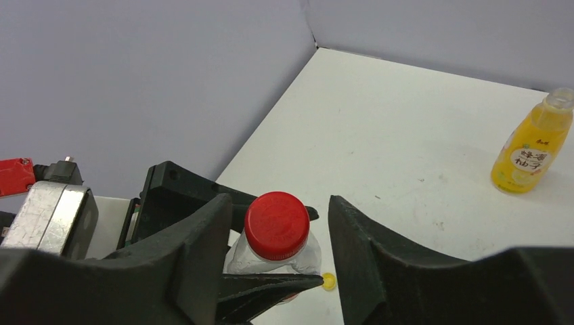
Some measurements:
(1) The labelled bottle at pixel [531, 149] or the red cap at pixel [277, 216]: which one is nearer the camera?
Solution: Looks like the red cap.
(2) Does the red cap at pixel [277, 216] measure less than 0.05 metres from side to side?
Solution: yes
